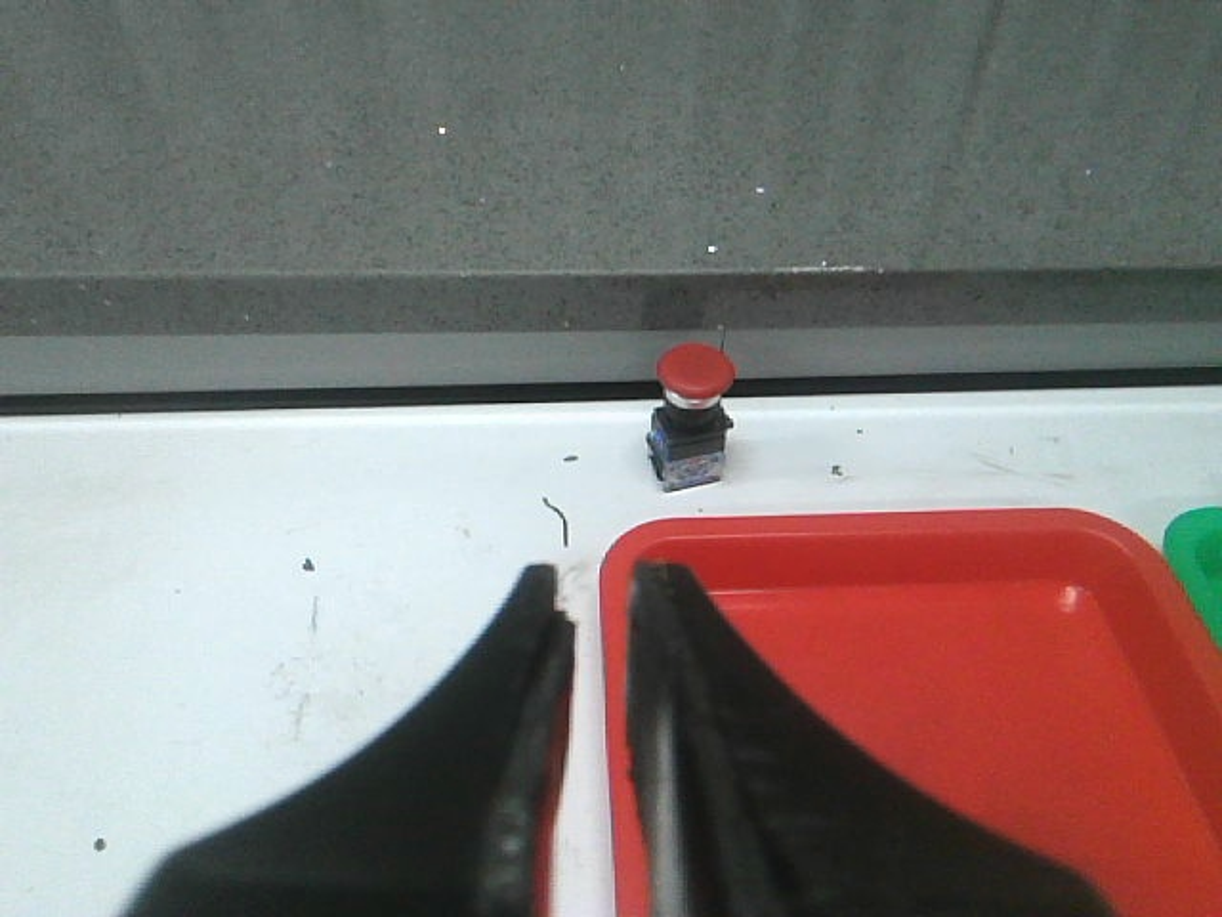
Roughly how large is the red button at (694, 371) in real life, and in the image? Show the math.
Real size ≈ 3.7 cm
Endpoints: (657, 371), (734, 371)
Size in the image = 734 - 657 = 77 px
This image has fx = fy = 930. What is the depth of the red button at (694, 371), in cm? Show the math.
Distance from the camera = focal length × real size / size in the image = 930 × 3.7 / 77 = 44.7 cm
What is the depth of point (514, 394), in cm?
55.3
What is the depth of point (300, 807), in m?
0.067
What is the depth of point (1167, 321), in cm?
51.8
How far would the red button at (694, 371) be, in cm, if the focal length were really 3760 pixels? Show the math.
Distance from the camera = focal length × real size / size in the image = 3760 × 3.7 / 77 = 180.7 cm
